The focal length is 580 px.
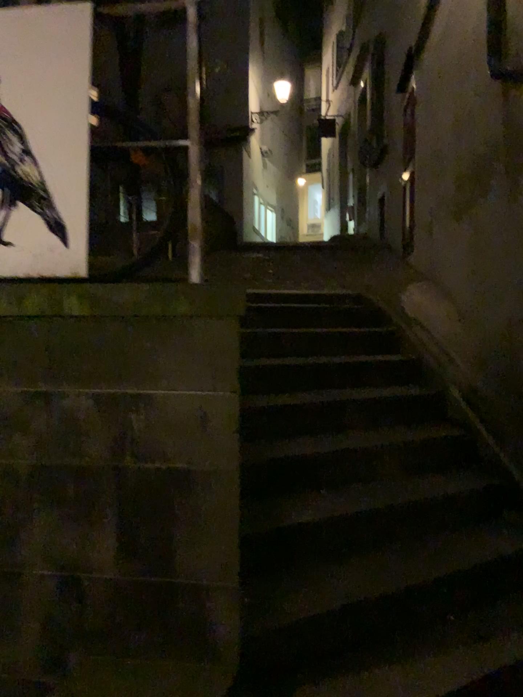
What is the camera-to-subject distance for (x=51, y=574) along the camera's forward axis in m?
1.87

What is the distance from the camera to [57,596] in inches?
73.6

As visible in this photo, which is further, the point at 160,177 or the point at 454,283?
the point at 454,283

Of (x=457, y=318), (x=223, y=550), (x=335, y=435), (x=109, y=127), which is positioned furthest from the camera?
(x=457, y=318)

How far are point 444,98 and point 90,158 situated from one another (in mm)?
3566

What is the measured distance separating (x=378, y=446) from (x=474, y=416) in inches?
28.2

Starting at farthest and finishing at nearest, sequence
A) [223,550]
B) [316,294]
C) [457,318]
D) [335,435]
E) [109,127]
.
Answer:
[316,294] → [457,318] → [335,435] → [109,127] → [223,550]

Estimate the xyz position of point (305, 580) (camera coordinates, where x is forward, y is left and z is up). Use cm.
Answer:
(221, -17, -91)

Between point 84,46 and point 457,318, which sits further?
point 457,318

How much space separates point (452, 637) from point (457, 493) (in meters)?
0.84

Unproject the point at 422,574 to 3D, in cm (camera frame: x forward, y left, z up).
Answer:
(230, -64, -93)

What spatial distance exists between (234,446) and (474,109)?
2.95 metres

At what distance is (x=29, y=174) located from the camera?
6.20 ft

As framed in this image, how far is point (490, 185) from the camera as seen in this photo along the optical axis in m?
3.49

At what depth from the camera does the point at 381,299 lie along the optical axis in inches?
190

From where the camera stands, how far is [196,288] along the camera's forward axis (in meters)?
1.76

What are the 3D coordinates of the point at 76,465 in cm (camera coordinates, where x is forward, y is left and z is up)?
(184, 59, -40)

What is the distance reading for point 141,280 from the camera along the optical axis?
1.79 m

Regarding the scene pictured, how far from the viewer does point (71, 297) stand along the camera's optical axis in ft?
5.95

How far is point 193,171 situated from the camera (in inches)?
74.3

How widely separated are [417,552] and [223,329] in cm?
142

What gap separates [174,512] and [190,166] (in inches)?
43.5

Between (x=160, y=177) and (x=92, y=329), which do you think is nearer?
(x=92, y=329)
